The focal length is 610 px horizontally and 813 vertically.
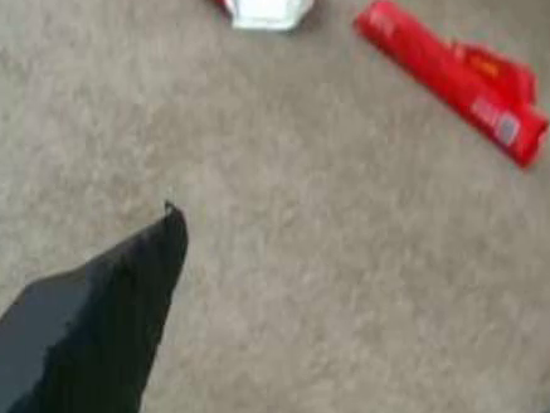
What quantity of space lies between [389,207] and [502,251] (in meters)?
0.114

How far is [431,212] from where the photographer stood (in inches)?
21.82

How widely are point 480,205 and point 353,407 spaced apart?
23.4 cm

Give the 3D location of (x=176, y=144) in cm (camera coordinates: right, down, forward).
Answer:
(-8.0, -3.9, 54.0)

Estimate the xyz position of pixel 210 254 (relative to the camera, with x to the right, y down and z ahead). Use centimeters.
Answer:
(-4.6, 2.8, 47.9)

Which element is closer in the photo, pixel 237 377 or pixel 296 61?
pixel 237 377

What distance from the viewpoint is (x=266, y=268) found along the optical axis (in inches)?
18.98

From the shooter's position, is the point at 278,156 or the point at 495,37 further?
the point at 495,37

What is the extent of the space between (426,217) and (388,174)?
0.161 ft

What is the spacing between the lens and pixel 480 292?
509 mm

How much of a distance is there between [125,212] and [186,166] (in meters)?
0.063

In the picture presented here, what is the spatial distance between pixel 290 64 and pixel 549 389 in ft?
1.146

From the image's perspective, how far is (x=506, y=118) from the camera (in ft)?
2.006

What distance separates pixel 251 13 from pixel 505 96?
0.275 m

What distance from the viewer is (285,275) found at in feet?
1.578

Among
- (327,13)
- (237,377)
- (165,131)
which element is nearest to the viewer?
(237,377)

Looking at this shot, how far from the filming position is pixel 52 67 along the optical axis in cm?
56.4

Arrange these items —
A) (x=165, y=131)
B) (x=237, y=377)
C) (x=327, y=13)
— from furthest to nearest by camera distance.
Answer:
(x=327, y=13), (x=165, y=131), (x=237, y=377)

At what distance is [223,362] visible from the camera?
16.88 inches

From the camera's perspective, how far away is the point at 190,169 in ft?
1.727

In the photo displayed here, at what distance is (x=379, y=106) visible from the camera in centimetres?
63.1

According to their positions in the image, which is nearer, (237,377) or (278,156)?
(237,377)

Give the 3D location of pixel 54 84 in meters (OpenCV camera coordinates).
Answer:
(-0.180, -0.076, 0.552)
